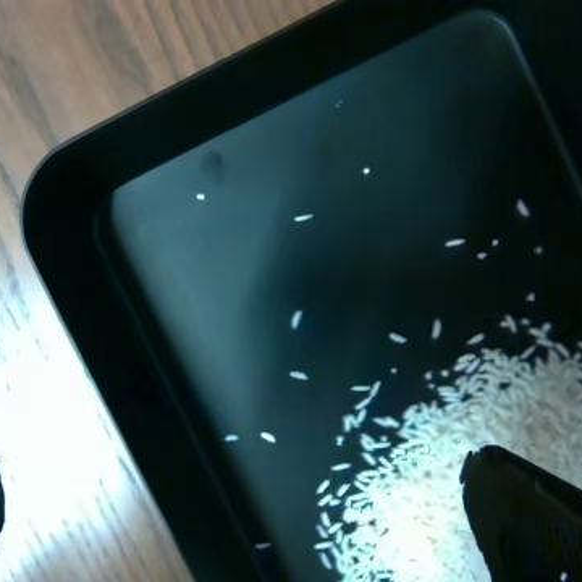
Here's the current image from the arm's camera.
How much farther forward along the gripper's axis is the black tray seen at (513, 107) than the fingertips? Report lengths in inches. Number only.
4.8
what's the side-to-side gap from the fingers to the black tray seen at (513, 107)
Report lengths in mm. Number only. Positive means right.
100
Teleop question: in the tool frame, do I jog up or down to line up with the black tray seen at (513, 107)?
up
